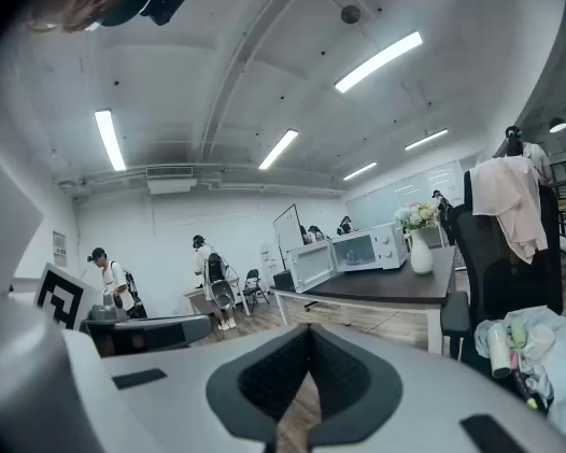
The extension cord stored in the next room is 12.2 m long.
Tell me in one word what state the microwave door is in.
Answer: Open
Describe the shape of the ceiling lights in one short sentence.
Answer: The ceiling lights are long, narrow and straight bars.
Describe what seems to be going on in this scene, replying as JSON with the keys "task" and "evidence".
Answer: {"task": "unclear; possibly moving a gripper around a room where people are standing", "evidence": "the gripper's jaws hold nothing visible, and several people stand in the background"}
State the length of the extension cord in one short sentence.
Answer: The extension cord is 12.2 m long.
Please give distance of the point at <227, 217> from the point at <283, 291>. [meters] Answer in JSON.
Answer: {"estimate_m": 3.436}
